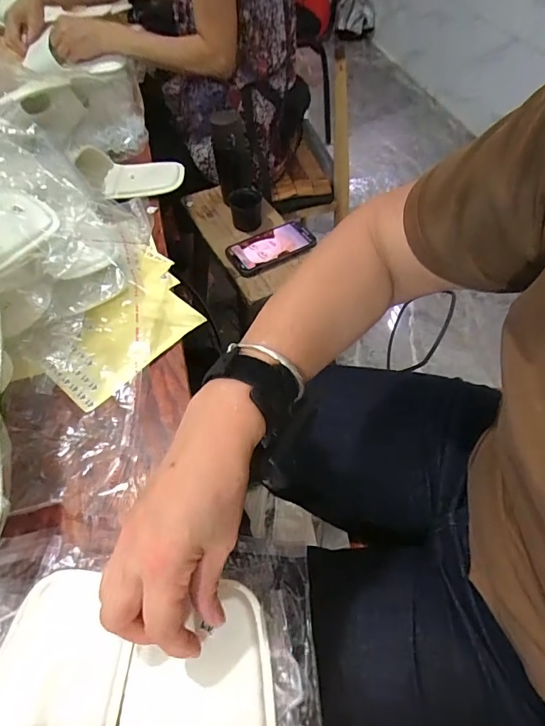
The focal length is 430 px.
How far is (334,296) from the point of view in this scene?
0.332 m

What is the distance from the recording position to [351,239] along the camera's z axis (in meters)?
0.335

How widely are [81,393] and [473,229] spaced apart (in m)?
0.367

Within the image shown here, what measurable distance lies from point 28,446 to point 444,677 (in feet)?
1.310

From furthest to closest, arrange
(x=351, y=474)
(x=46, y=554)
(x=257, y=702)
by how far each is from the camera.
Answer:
(x=351, y=474), (x=46, y=554), (x=257, y=702)

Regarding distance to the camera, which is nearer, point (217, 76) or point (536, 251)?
point (536, 251)

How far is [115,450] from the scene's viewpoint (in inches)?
14.91

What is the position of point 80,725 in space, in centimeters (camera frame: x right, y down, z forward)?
(-11.8, 22.3, 26.3)

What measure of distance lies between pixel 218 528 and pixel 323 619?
0.203 metres

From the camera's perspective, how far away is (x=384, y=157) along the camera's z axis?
6.737 ft

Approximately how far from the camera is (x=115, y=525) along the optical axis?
33.9 cm

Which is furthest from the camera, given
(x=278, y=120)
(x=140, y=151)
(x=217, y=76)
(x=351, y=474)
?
(x=278, y=120)

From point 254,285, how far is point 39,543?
53.3cm

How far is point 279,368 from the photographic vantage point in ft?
0.954

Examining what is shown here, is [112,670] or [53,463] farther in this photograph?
[53,463]

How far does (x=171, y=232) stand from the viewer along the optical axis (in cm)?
104.6

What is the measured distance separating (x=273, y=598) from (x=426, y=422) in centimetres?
27.8

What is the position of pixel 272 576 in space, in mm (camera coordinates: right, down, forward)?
(0, 167, 335)

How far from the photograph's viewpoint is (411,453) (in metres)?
0.481

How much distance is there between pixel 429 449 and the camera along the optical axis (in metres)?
0.478

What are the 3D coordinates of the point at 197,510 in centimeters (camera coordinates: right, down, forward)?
(-4.3, 8.5, 24.8)

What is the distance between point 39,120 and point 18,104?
4.3 centimetres

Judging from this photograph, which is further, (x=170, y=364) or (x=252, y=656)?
(x=170, y=364)
